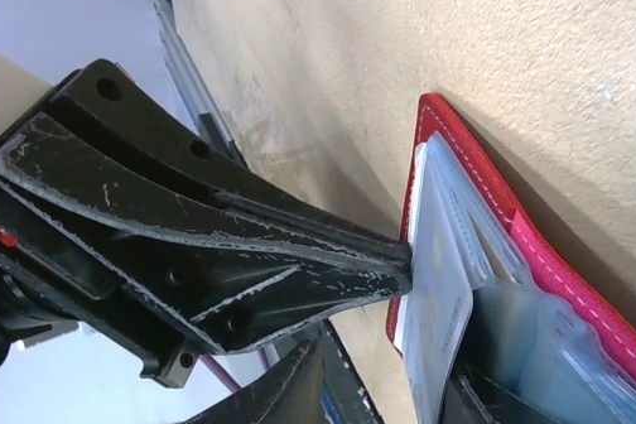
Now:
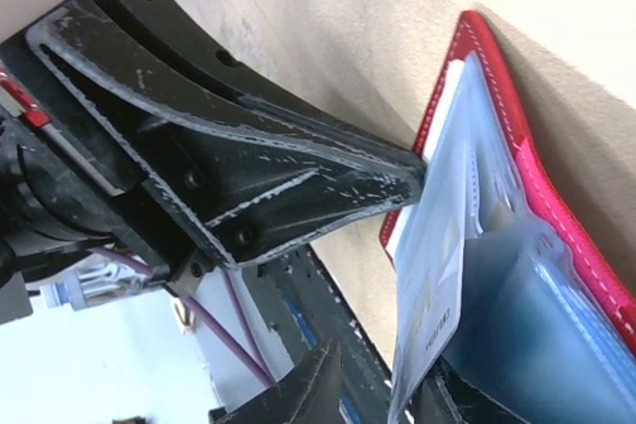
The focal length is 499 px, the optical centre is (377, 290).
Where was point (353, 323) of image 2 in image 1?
[362, 392]
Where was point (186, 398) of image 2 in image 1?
hidden
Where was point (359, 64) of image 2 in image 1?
[356, 143]
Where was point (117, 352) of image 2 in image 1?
hidden
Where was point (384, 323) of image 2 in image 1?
[390, 400]
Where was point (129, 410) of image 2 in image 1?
[171, 417]
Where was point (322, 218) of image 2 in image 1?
[310, 307]
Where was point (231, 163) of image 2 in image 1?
[217, 260]
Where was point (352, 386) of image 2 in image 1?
out of view
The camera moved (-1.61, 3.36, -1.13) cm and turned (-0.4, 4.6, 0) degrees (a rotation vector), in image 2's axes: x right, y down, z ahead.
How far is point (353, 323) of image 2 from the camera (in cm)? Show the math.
Match in image 1: (362, 392)
Lens distortion: small
With the camera's turn undone = (362, 392) rotated by (0.4, -4.6, 0) degrees = (322, 389)
Shift in y = 389 − 323 = 66 px
Pixels from centre = 389 − 290 = 99 px
Depth = (focal length × move down − pixels from centre × move ahead) ÷ shift = (499 × 3.36 − 99 × (-1.13)) ÷ 66 = (1676.64 − (-111.87)) ÷ 66 = 1788.51 ÷ 66 = 27.1 cm
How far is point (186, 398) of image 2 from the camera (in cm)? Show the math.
Match in image 1: hidden, so can't triangulate
Depth ≈ 254.9 cm
